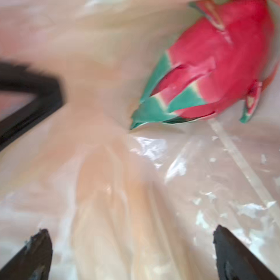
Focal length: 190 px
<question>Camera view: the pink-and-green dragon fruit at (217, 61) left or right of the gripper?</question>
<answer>right</answer>
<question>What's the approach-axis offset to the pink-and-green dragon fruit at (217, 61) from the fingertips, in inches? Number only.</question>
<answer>3.7</answer>
